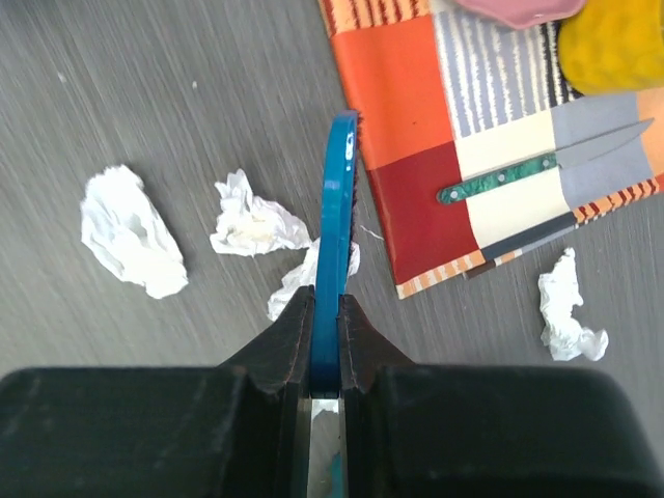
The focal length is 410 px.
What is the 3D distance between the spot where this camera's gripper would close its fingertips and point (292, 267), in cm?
15.0

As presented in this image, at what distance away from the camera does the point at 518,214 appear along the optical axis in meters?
0.34

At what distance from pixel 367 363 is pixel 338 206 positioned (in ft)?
0.25

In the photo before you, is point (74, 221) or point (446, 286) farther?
point (446, 286)

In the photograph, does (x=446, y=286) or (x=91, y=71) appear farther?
(x=446, y=286)

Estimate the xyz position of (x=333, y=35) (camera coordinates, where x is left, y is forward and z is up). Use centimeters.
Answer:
(0.0, 26.7, 14.0)

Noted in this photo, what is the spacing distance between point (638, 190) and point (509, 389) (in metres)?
0.44

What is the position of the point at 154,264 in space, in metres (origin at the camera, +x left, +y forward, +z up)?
(0.111, 0.251, -0.010)

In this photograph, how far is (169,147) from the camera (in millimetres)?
256

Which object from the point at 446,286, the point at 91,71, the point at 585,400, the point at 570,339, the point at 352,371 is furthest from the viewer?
the point at 570,339

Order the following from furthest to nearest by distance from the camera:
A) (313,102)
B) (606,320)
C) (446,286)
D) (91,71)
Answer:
1. (606,320)
2. (446,286)
3. (313,102)
4. (91,71)

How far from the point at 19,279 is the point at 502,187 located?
35.0cm

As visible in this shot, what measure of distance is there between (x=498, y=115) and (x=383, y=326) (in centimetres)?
19.3

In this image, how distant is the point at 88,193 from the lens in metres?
0.24

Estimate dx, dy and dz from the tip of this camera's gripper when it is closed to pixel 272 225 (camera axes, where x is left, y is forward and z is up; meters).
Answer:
(0.038, 0.125, 0.033)

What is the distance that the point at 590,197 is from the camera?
36.4 centimetres

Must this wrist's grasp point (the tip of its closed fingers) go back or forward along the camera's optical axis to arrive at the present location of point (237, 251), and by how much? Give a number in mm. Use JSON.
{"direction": "forward", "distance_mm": 125}

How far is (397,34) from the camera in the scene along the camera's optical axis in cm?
28.4

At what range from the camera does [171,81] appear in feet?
0.82

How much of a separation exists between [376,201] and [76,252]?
0.664ft

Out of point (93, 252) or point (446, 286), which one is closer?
point (93, 252)

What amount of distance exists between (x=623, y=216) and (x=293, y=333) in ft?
1.36

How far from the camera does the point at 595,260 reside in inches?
15.33

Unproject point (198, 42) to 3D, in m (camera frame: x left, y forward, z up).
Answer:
(0.084, 0.250, 0.128)

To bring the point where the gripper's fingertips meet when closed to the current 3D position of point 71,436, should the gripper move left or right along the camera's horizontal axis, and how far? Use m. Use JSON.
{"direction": "left", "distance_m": 0.018}

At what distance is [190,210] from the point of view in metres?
0.27

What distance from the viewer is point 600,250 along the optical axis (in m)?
0.39
